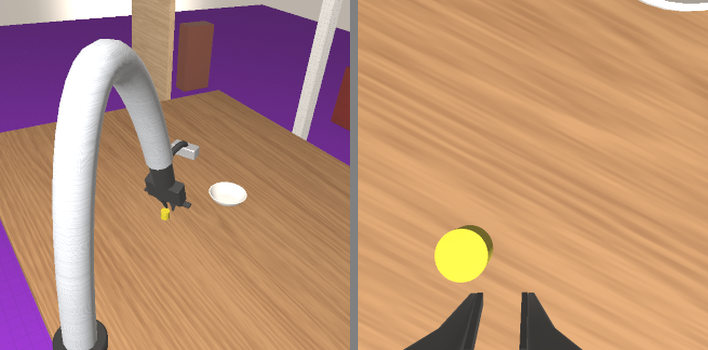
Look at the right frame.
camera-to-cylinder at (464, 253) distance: 6 in.
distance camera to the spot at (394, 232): 7 in.
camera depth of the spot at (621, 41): 7 in.
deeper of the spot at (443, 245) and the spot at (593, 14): The spot at (593, 14).
